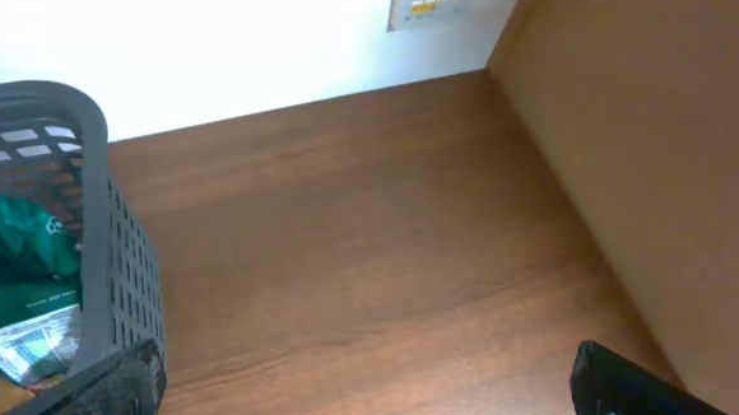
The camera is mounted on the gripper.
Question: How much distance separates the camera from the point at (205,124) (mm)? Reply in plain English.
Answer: Roughly 701 millimeters from the viewpoint.

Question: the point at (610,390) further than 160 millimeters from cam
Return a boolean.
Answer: false

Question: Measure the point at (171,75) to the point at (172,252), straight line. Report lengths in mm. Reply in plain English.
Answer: Around 258 millimeters.

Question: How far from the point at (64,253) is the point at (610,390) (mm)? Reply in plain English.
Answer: Around 404 millimeters.

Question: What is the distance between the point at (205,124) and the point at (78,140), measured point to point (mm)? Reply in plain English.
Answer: Roughly 326 millimeters.

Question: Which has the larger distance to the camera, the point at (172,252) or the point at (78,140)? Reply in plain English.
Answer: The point at (172,252).

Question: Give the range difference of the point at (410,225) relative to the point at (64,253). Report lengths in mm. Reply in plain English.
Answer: Roughly 303 millimeters farther from the camera.

